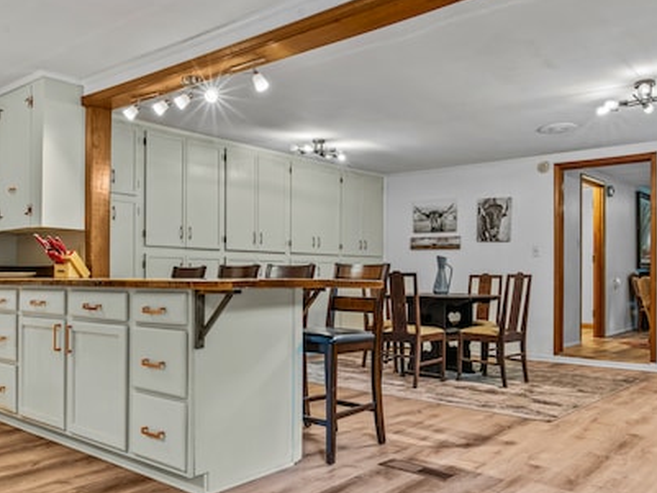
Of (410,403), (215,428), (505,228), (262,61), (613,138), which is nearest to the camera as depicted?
(215,428)

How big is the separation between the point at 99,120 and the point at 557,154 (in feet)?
15.2

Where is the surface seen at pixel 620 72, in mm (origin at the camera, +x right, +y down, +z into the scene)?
(1914, -1136, 3810)

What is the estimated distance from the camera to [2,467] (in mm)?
2747

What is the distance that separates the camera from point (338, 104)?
4.71m

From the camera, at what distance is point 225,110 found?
4991mm

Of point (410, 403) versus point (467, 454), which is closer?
point (467, 454)

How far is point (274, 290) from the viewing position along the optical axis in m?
2.64

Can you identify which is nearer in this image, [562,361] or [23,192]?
[23,192]

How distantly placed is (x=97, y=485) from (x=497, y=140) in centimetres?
473

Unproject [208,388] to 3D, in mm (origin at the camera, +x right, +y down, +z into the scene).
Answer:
(-480, 577, 2379)

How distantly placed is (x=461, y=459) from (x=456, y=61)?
2.38 m

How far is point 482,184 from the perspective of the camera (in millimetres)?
7032

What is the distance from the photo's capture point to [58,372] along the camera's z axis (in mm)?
3055

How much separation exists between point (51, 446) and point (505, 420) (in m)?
2.58

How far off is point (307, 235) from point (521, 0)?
13.9 ft

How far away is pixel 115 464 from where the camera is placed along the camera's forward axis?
2.76 metres

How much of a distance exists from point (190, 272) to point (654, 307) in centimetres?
450

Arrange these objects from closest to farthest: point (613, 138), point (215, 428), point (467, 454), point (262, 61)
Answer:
point (215, 428) < point (467, 454) < point (262, 61) < point (613, 138)

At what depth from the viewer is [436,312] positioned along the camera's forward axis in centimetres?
513

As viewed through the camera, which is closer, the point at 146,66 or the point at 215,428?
the point at 215,428

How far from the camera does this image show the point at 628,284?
9.09m

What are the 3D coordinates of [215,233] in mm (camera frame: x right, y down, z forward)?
(-1102, -122, 5878)
